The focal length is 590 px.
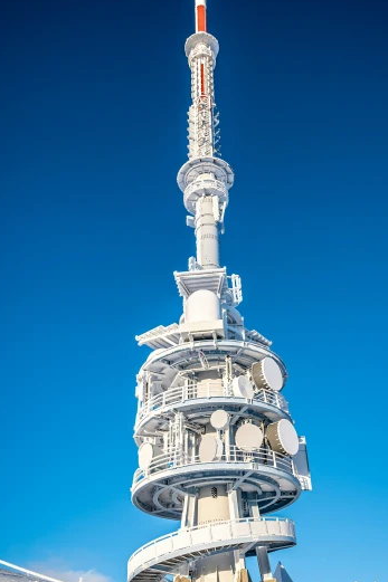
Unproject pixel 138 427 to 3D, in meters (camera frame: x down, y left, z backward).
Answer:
(9.00, 3.65, -39.89)

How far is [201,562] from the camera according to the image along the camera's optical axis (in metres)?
35.1

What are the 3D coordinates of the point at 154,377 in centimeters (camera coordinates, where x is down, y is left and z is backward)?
(604, 271, -4217)

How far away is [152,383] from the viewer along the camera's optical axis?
4192 cm

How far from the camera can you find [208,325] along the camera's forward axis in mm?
39076

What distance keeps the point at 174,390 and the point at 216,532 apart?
957cm

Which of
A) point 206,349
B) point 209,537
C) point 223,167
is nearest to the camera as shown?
point 209,537

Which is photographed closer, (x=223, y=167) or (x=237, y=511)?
(x=237, y=511)

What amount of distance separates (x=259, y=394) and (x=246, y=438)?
3.25m

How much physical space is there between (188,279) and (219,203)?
11.1 m

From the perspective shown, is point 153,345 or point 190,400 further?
point 153,345

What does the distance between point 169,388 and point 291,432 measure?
9626 millimetres

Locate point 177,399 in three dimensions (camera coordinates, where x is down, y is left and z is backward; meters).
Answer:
(7.15, 1.07, -39.59)

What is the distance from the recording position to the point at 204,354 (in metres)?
39.7

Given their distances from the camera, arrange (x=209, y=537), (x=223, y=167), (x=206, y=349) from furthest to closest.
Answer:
1. (x=223, y=167)
2. (x=206, y=349)
3. (x=209, y=537)

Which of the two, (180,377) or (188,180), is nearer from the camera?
(180,377)

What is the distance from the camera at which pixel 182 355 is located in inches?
1571

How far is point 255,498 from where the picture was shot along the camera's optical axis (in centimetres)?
3893

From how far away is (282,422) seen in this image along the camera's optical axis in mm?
37112

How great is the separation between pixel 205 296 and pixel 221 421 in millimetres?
9449

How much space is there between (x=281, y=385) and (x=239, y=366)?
3745 mm

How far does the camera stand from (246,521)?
3206 cm

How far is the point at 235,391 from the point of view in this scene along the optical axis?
36140mm
